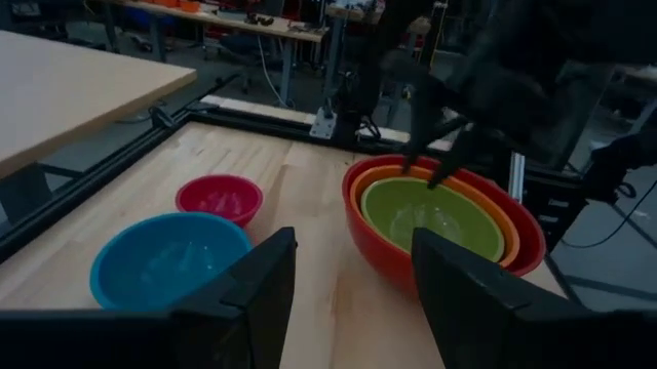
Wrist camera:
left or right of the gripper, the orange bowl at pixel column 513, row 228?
I'd say right.
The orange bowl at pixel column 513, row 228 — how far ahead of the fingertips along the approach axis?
292 millimeters more.
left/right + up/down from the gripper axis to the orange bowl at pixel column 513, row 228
You'd move 227 millimeters right and 141 millimeters down.
